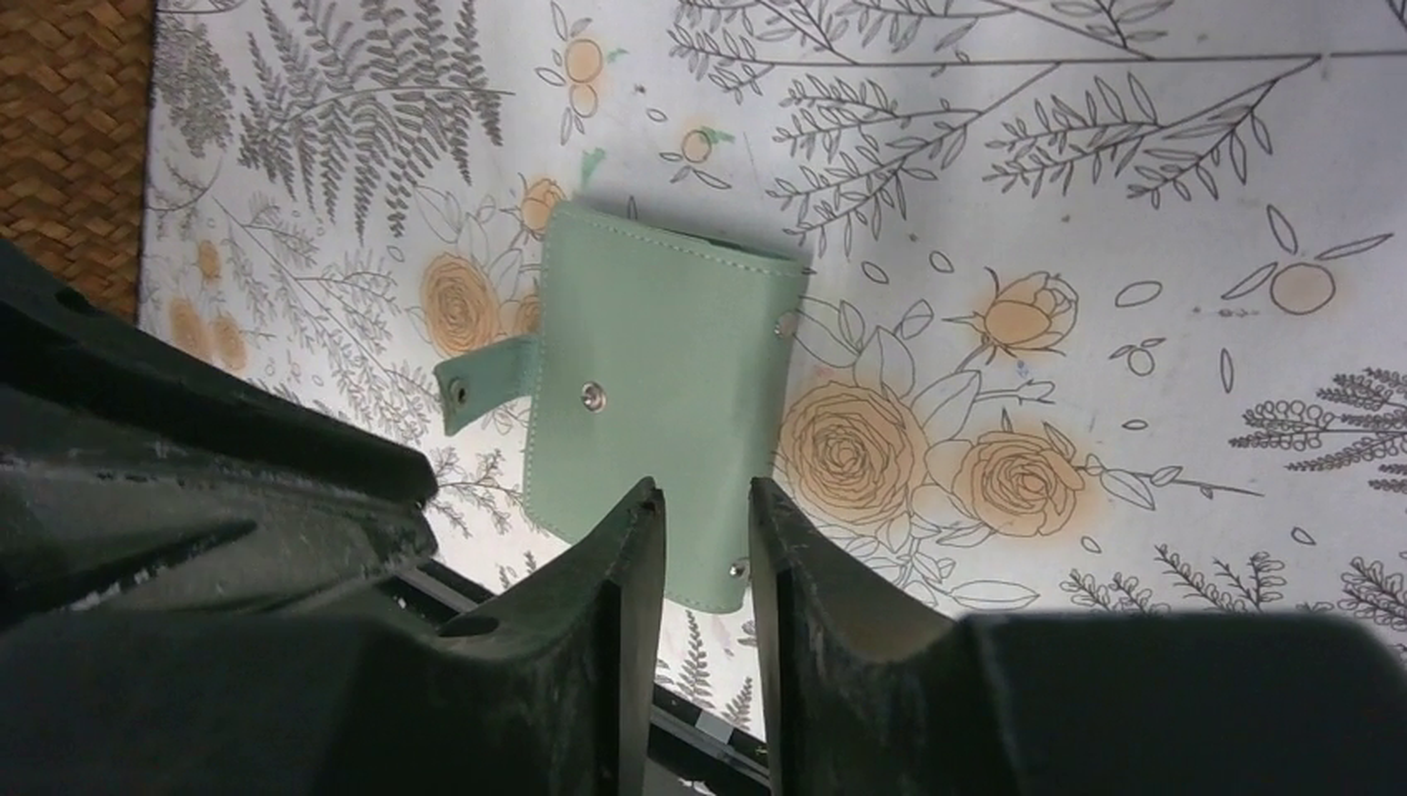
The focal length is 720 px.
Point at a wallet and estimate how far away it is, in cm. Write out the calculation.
Pixel: (647, 368)
Edges: (453, 358), (776, 442)
Size in the image = sqrt((776 - 453)^2 + (442 - 358)^2) = 334 px
True size: about 9.5 cm
Distance from the camera = focal length * true size / size in the image = 720 * 9.5 / 334 = 20.5 cm
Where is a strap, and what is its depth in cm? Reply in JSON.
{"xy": [485, 377], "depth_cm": 21.4}
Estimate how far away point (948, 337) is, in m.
0.165
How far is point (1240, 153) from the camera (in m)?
0.127
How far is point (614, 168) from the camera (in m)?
0.199
